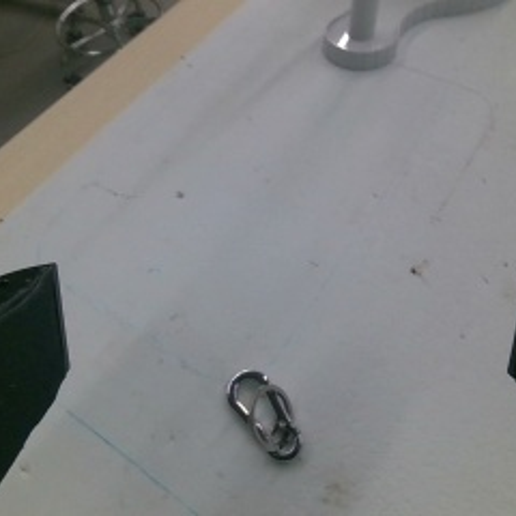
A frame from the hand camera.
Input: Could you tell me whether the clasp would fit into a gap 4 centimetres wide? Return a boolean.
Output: true
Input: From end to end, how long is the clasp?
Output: ~4.9 centimetres
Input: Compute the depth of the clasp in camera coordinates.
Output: ~23.5 centimetres
